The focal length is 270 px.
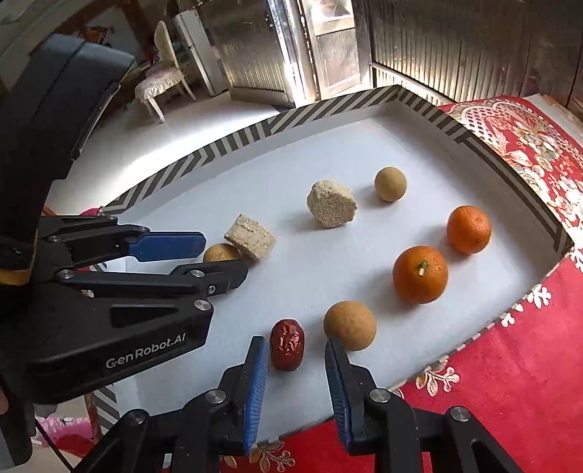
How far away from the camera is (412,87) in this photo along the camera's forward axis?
78.2 cm

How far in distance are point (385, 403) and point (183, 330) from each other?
0.072 metres

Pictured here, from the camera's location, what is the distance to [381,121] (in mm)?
253

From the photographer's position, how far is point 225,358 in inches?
5.81

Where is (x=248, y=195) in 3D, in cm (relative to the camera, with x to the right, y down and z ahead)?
(-3.6, -3.5, 22.2)

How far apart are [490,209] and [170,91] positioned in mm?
3349

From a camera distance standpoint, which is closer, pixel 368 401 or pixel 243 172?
pixel 368 401

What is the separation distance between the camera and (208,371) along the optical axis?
14.4 centimetres

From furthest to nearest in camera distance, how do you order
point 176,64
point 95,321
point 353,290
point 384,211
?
point 176,64 > point 384,211 > point 353,290 > point 95,321

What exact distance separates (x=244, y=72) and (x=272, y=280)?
7.366 ft

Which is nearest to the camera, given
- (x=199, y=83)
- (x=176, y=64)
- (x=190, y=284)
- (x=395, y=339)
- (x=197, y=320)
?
(x=197, y=320)

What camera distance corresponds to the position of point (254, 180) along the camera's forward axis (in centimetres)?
23.2

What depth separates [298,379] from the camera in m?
0.133

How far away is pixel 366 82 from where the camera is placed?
1.004 meters

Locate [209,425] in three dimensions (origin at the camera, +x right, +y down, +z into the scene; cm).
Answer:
(-2.3, 5.1, 5.8)

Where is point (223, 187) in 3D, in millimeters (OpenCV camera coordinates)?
(-60, -45, 235)

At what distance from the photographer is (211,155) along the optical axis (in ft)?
0.753

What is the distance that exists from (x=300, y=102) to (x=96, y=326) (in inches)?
81.55

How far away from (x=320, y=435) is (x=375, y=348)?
5.8 centimetres

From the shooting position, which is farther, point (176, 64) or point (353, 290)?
point (176, 64)

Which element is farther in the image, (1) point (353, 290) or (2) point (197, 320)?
(1) point (353, 290)

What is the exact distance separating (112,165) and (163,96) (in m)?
1.081

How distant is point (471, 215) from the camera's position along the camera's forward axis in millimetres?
142
